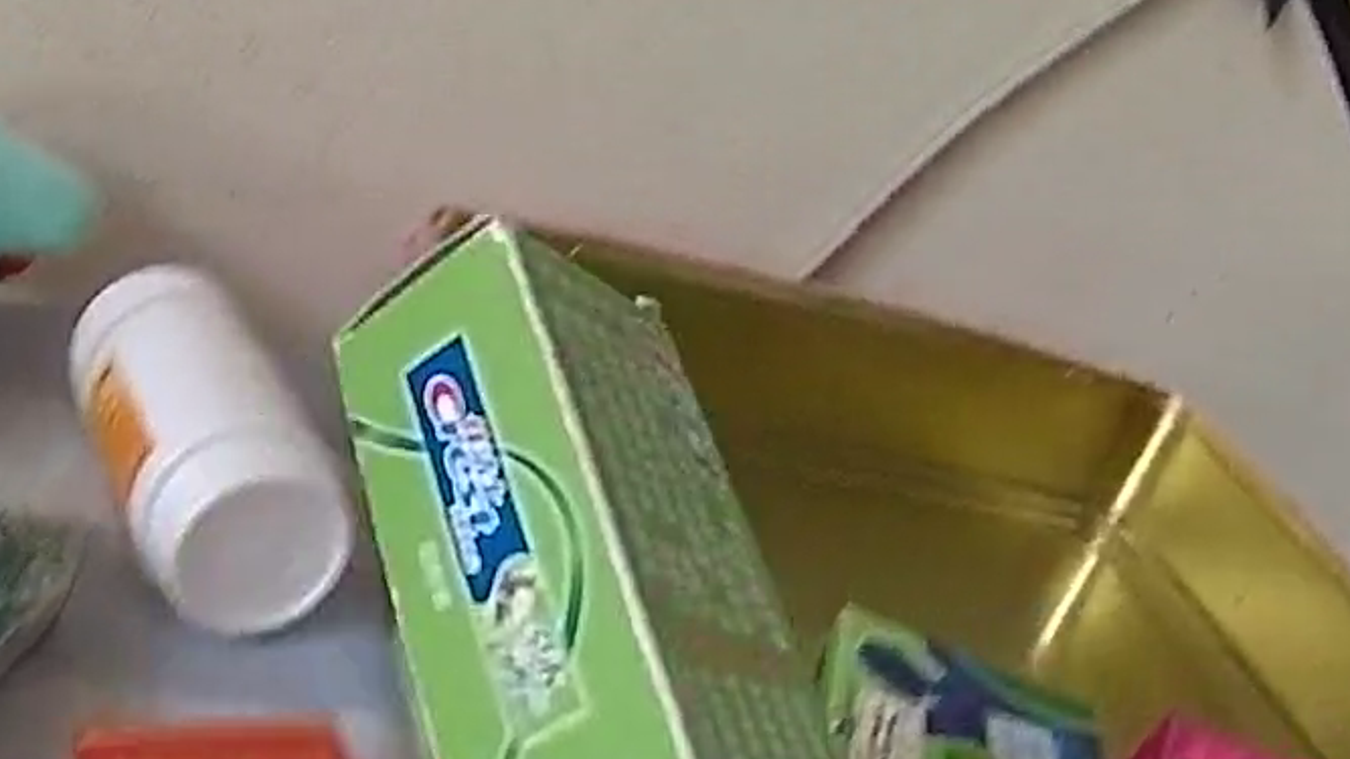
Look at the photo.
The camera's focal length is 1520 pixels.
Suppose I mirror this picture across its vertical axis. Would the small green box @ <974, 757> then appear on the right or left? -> left
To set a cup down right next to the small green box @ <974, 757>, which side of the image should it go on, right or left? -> right
